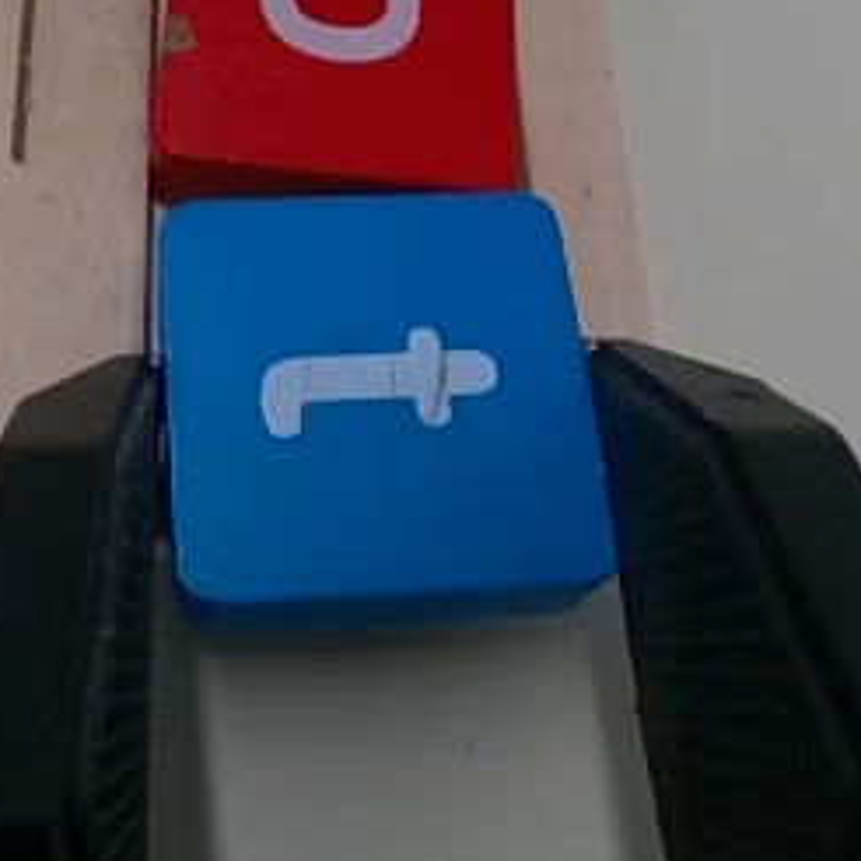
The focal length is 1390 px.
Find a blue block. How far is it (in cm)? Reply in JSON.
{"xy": [376, 372], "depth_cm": 9.6}
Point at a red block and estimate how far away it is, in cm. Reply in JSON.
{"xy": [337, 36], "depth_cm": 12.2}
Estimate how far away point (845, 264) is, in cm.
13.3
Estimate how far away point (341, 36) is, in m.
0.122
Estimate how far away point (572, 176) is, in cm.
12.7
